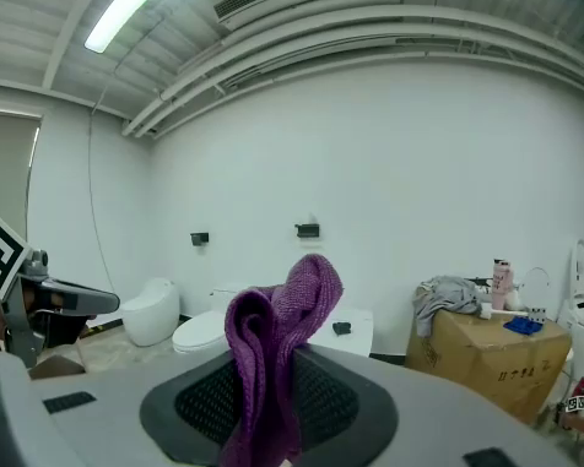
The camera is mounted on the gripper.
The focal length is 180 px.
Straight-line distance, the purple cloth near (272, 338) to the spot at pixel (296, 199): 4.7 feet.
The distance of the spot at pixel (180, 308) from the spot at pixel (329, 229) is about 6.6 feet.
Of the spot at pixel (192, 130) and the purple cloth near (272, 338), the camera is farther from the spot at pixel (192, 130).
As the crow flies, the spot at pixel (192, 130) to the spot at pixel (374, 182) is 6.6 feet.
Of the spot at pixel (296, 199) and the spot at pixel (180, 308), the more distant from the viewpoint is the spot at pixel (180, 308).
